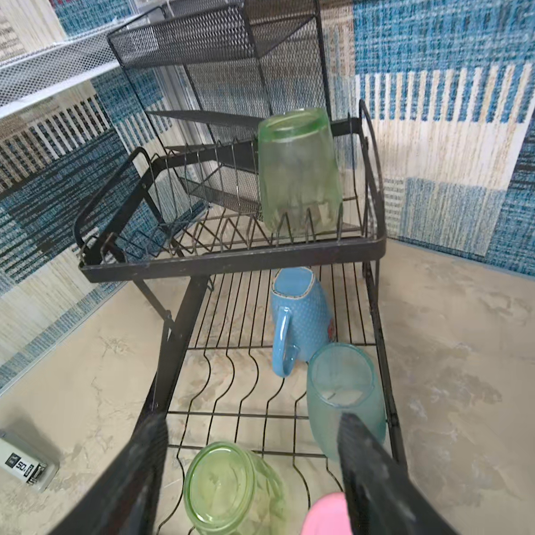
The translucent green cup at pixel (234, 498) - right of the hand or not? no
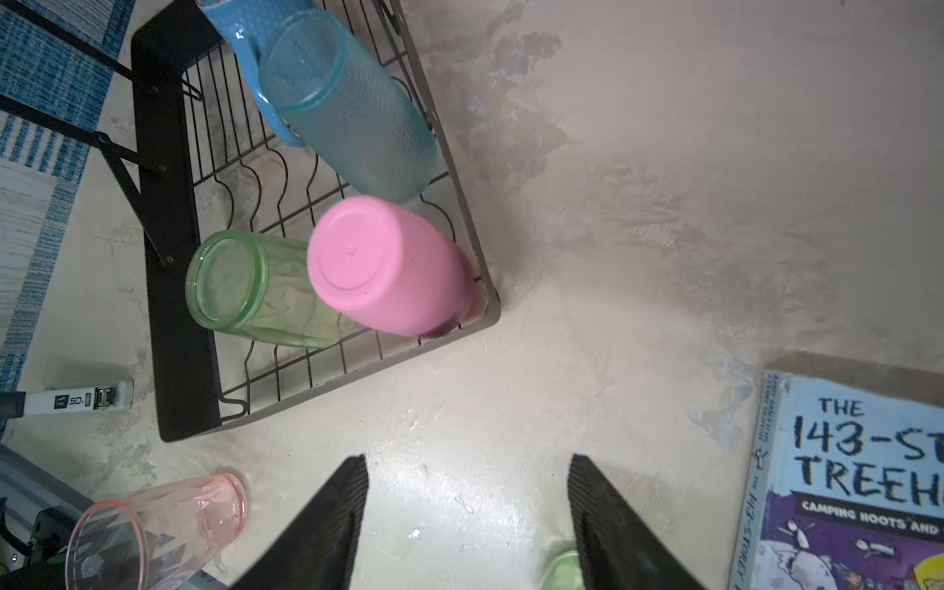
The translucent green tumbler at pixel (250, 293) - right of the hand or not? no
